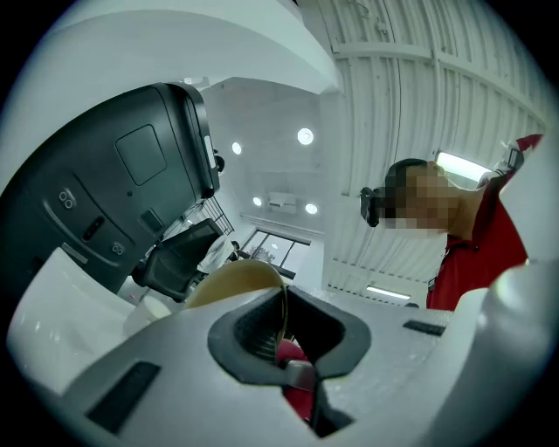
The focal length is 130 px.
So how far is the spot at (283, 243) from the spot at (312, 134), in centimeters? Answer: Around 443.0cm, point to point.
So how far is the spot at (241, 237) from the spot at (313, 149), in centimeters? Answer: Around 510.6cm, point to point.
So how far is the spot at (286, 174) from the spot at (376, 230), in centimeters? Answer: Around 323.8cm, point to point.
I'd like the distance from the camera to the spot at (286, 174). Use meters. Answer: Looks like 4.265m.
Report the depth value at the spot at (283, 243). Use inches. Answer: Maybe 234.7in.
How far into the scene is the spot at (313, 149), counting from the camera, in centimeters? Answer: 329.9cm or so.
